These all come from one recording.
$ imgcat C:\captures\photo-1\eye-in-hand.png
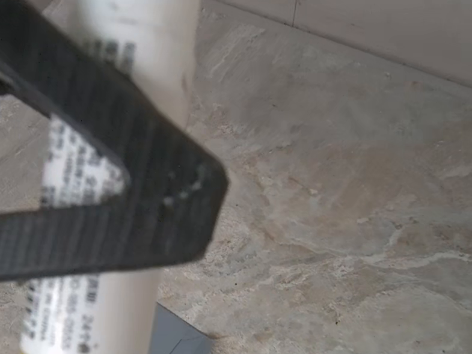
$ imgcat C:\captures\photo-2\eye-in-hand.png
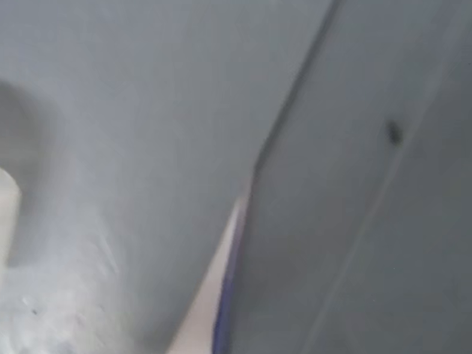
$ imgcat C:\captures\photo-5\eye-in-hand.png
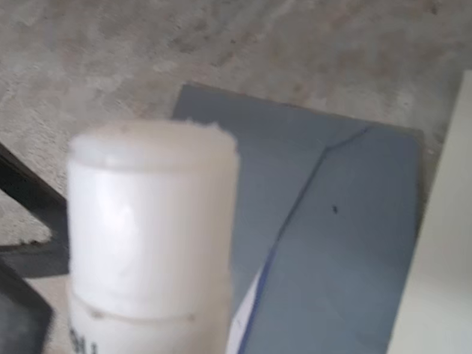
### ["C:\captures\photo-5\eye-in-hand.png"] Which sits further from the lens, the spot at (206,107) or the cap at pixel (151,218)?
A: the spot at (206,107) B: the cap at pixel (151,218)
A

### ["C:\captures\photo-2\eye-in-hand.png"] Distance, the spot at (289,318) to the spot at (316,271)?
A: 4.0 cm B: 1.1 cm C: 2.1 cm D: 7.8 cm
B

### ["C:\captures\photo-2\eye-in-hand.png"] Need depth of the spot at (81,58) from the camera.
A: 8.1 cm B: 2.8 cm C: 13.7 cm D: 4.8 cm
A

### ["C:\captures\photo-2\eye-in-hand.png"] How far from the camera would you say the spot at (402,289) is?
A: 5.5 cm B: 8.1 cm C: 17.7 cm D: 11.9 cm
B

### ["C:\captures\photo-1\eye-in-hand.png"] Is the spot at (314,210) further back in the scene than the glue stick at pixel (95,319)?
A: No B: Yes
B

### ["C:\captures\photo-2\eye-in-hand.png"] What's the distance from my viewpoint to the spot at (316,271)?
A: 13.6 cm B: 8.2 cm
B

